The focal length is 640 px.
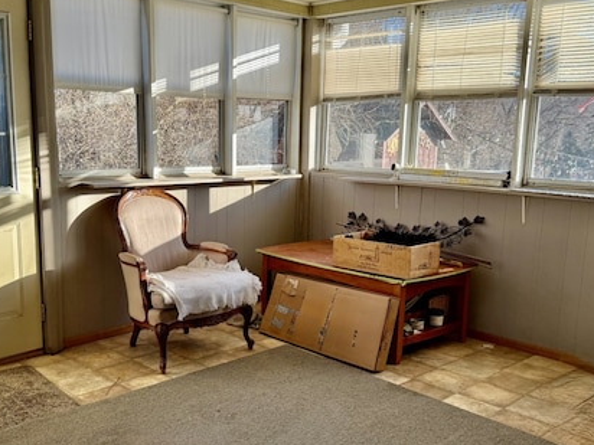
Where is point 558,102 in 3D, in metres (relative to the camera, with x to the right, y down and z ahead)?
(1.58, -0.72, 4.08)

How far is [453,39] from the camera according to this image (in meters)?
4.50

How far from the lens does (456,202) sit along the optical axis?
4.49 metres

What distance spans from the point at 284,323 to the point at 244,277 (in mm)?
534

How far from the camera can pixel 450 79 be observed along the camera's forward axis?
14.8 feet

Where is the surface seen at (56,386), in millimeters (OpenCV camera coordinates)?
(-1305, 895, 3331)

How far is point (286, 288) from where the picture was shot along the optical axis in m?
4.33

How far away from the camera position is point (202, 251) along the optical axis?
421cm

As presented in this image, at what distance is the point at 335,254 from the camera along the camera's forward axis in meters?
4.20

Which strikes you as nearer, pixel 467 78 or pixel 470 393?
pixel 470 393

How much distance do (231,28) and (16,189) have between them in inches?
78.8

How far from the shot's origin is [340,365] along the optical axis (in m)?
3.82

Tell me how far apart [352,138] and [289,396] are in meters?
2.44

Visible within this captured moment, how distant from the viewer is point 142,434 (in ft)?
9.28

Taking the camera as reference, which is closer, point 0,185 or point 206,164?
point 0,185

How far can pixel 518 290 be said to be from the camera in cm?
425

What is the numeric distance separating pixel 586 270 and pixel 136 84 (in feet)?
9.90

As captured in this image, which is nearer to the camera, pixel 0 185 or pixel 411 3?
pixel 0 185

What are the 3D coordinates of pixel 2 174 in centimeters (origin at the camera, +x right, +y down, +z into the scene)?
(-169, -27, 351)

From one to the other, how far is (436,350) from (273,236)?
1657 millimetres

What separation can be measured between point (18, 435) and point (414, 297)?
2.38 metres
